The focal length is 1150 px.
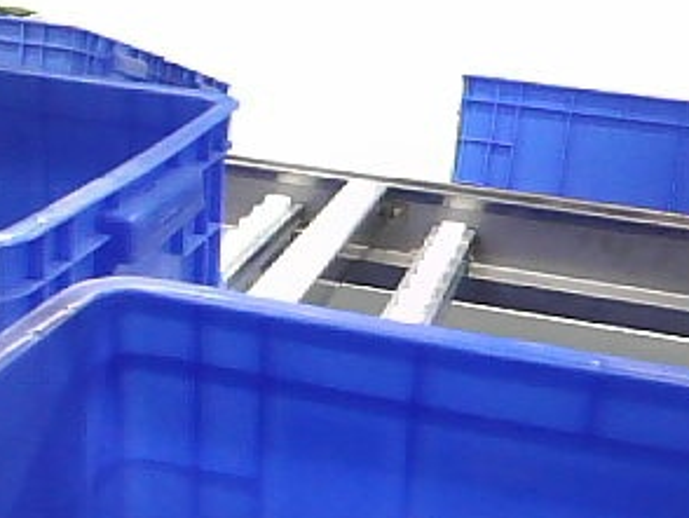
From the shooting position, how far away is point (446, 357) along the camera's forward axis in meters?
0.446

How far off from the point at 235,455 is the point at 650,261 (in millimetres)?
714

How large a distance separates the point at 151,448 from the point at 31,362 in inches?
3.48

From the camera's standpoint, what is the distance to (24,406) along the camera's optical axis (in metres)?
0.424

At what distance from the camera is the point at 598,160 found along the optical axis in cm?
148.4

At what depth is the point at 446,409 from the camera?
1.487ft

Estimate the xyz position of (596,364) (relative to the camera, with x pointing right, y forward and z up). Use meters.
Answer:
(0.096, 0.435, -0.040)

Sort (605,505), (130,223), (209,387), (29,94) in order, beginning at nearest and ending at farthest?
(605,505), (209,387), (130,223), (29,94)

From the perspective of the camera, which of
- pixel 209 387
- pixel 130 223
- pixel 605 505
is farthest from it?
pixel 130 223

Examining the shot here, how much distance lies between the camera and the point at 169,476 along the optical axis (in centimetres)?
49.9

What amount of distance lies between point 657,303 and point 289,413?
0.701 meters

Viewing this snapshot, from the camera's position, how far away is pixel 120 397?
1.599 ft

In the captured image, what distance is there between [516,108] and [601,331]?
484 mm

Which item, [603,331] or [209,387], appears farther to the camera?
[603,331]

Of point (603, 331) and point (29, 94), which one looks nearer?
point (29, 94)

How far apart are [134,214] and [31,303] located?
0.095m

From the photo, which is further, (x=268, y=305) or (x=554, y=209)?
(x=554, y=209)

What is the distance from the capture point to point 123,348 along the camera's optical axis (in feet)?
1.579

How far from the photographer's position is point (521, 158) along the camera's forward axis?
4.924 ft

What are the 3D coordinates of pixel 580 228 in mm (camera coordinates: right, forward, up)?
(229, 1117, 29)

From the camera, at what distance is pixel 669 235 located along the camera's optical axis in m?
1.100

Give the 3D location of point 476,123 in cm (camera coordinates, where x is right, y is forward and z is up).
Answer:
(17.2, 150.5, 17.6)

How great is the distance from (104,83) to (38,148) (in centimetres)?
7.0
